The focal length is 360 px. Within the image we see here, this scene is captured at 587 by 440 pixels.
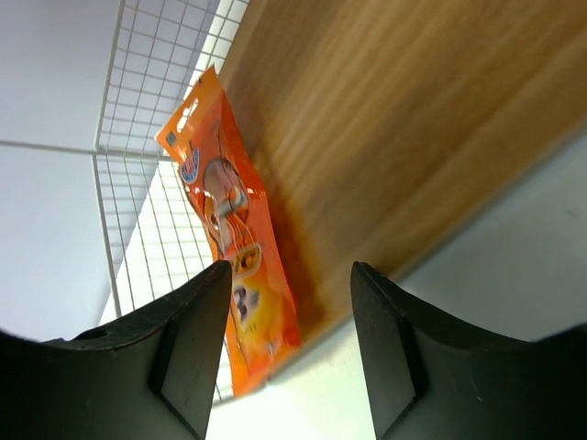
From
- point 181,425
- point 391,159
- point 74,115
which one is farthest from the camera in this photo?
point 74,115

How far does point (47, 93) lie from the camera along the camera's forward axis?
296 millimetres

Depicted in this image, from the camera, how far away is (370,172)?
150 millimetres

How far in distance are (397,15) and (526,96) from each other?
0.200 feet

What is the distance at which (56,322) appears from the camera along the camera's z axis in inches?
24.07

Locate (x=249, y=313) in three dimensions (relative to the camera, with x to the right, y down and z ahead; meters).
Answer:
(-0.022, 0.049, 0.189)

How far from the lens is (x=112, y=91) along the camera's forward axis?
239mm

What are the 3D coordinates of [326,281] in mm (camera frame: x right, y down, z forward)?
(17, 30, 171)

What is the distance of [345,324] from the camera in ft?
0.580

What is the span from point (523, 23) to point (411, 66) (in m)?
0.037

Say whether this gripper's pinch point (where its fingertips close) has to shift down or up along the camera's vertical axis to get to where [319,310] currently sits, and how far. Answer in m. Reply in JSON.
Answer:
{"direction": "down", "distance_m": 0.026}

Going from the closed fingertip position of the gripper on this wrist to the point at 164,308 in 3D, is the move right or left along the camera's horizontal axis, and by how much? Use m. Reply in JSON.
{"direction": "left", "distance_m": 0.030}

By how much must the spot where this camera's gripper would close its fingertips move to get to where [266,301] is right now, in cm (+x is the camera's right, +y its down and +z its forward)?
(-1.0, 2.3, 3.2)

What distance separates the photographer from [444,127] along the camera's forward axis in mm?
124

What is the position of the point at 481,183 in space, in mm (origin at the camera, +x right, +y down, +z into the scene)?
(61, -11, 114)

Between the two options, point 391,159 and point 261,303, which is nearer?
point 391,159

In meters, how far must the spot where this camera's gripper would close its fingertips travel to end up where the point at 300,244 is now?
0.037

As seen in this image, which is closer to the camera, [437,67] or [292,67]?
[437,67]

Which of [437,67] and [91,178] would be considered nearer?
[437,67]

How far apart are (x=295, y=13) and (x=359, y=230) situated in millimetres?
119

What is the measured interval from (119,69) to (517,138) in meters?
0.227

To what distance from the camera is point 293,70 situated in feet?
0.618

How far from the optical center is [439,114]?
0.125m

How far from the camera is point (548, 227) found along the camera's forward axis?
11.0cm

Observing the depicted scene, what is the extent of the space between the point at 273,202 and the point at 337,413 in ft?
0.381

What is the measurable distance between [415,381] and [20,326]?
701 mm

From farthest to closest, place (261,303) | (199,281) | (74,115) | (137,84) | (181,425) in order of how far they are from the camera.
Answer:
1. (74,115)
2. (137,84)
3. (261,303)
4. (199,281)
5. (181,425)
